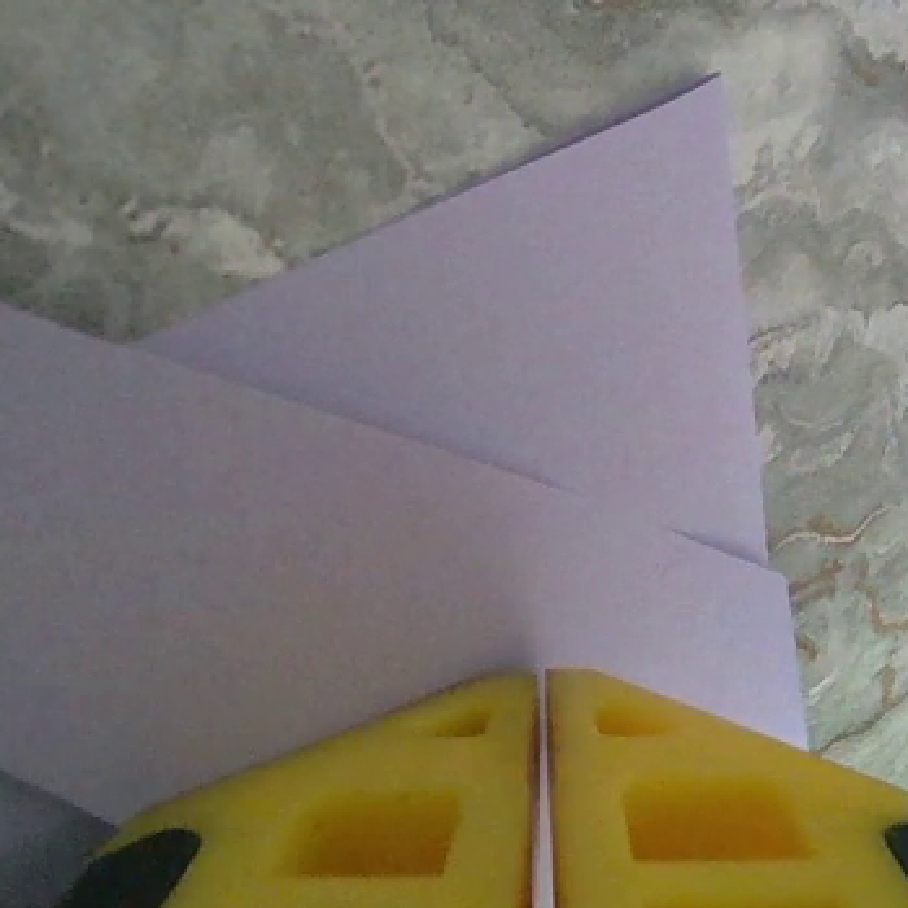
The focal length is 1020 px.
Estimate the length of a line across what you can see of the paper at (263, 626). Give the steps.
Real size ~ 2.6 cm
Edges: (214, 776), (332, 417)
Apparent size = sqrt((332 - 214)**2 + (776 - 417)**2) = 378 px
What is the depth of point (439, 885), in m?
0.058
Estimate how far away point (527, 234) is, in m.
0.080
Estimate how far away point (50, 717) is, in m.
0.060
